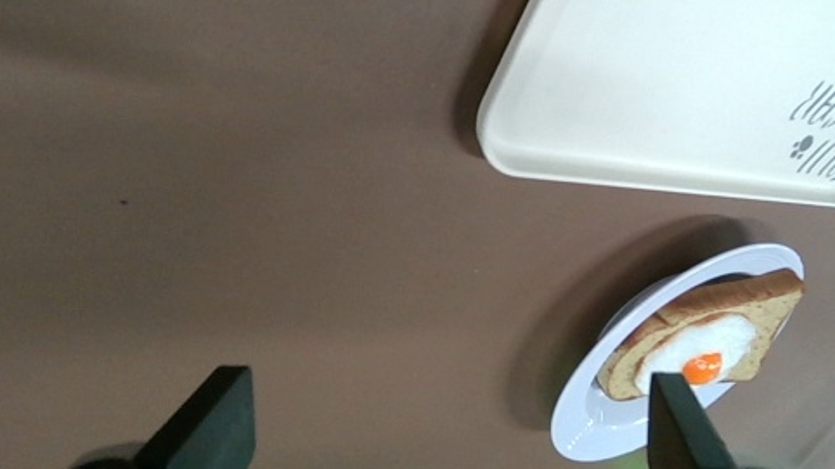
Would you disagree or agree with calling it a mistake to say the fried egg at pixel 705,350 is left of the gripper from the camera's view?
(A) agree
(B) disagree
A
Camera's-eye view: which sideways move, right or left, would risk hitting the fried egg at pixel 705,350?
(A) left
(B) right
B
